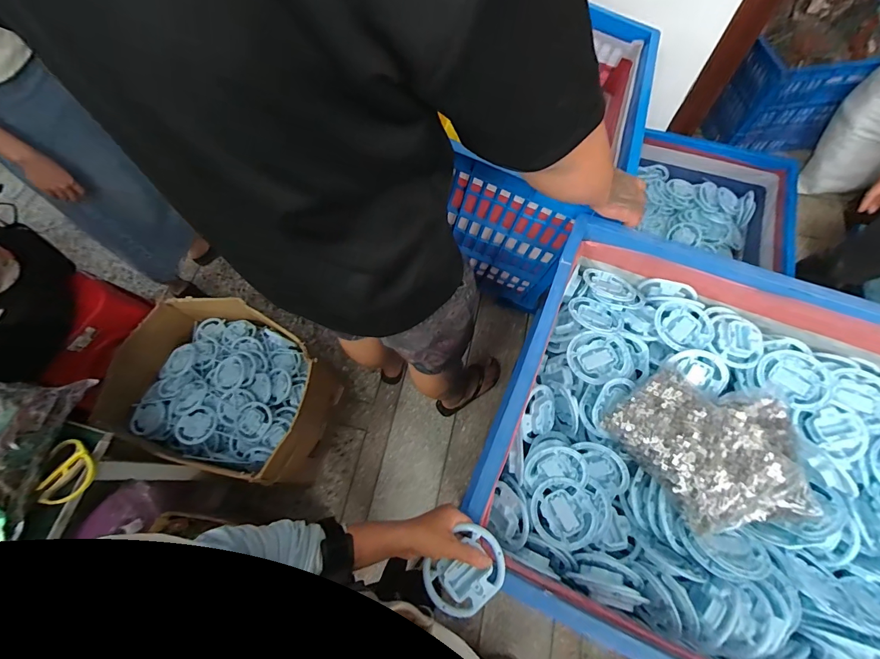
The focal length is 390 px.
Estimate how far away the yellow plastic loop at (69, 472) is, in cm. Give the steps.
Edges: (66, 440), (66, 503)
Physical size ≈ 10.7 cm
Size in the image = 503 − 440 = 63 px
Depth = focal length × physical size / size in the image = 390 × 10.7 / 63 = 66.2 cm
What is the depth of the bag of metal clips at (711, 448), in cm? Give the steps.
Edges: (663, 363), (800, 519)
Physical size ≈ 33.0 cm
Size in the image = √((800 − 663)² + (519 − 363)²) = 208 px
Depth = focal length × physical size / size in the image = 390 × 33.0 / 208 = 61.9 cm
